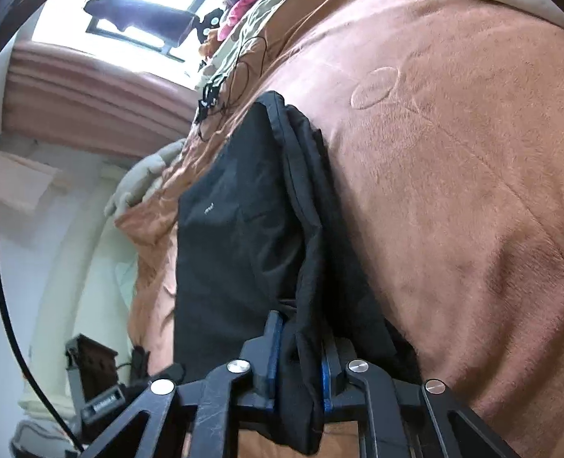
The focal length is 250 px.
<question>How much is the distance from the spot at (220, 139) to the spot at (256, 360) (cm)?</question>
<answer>around 70 cm</answer>
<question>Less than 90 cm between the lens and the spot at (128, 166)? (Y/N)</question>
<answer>N</answer>
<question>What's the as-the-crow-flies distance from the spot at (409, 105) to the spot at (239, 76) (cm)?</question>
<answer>around 68 cm</answer>
